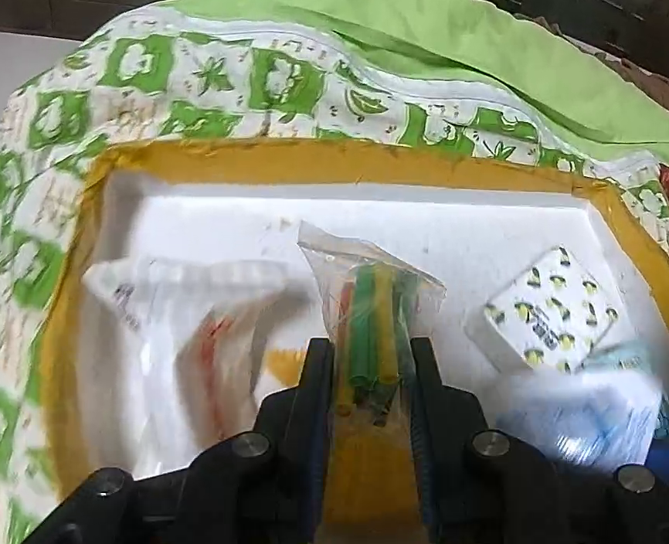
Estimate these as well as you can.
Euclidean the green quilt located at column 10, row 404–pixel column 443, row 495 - 0.18 m
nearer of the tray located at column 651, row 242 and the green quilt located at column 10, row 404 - the green quilt
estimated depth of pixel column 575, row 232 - 0.28 m
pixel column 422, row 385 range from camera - 0.10 m
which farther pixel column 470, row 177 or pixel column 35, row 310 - pixel column 470, row 177
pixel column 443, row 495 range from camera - 0.07 m
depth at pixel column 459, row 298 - 0.23 m
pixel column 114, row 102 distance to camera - 0.24 m
